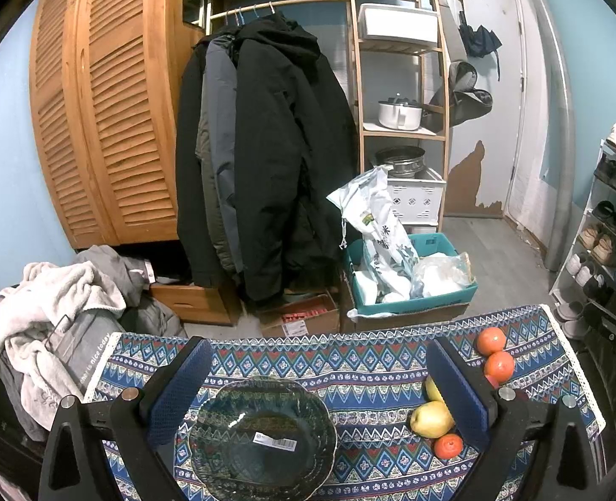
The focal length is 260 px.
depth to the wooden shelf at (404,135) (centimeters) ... 72.4
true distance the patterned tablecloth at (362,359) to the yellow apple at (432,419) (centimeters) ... 18.4
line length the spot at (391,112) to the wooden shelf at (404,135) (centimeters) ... 9.1
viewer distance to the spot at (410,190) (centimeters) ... 77.3
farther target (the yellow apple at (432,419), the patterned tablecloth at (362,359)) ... patterned tablecloth
